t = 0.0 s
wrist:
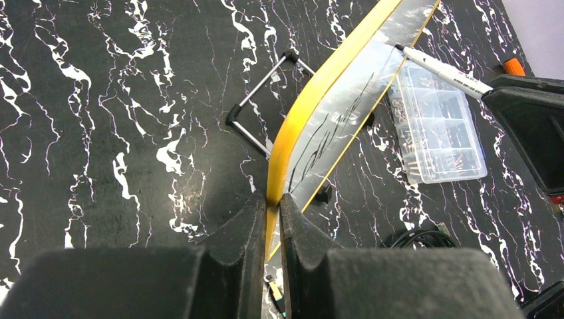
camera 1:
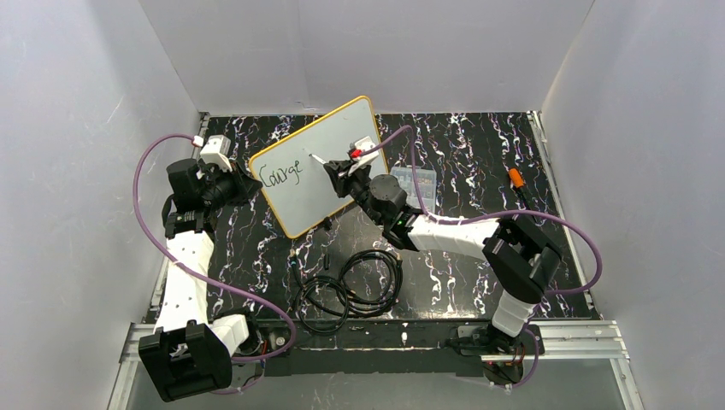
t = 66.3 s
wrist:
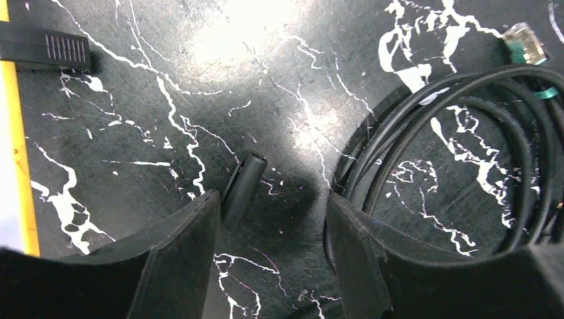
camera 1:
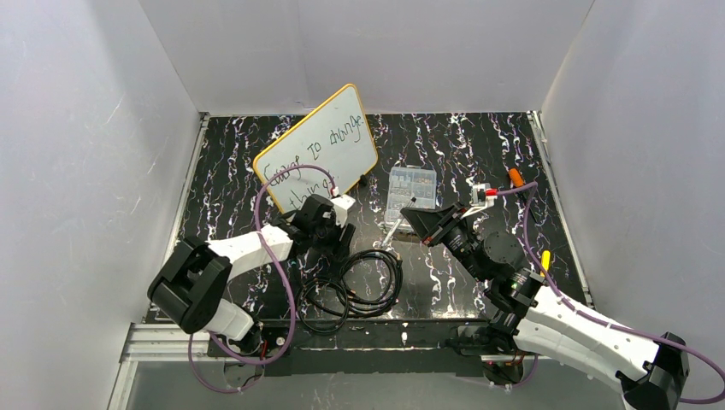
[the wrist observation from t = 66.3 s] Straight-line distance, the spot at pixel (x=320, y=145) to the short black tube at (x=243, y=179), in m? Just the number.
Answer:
0.046
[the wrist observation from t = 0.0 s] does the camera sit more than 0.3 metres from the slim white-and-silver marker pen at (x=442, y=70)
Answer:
nope
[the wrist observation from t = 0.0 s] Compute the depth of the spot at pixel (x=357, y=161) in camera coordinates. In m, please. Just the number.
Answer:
0.429
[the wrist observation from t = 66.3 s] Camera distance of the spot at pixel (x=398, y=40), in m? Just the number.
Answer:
0.152
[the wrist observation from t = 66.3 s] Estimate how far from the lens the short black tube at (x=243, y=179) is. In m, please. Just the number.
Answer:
0.149
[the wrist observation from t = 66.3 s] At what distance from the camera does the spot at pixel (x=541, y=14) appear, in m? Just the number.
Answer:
0.163
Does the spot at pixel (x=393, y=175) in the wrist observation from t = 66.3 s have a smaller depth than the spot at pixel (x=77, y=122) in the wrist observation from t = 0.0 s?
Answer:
yep
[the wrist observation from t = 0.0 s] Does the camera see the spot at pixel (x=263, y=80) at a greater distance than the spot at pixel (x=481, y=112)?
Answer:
nope
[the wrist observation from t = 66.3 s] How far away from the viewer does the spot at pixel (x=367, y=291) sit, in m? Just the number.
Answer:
0.083
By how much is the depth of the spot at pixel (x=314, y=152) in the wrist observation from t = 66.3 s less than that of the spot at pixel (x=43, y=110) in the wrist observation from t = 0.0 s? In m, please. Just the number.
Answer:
0.141
